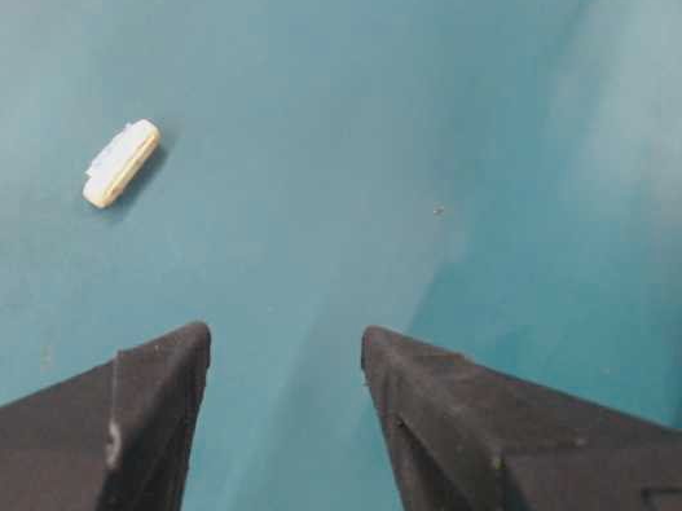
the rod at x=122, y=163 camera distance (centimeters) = 21
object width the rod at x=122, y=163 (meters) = 0.01
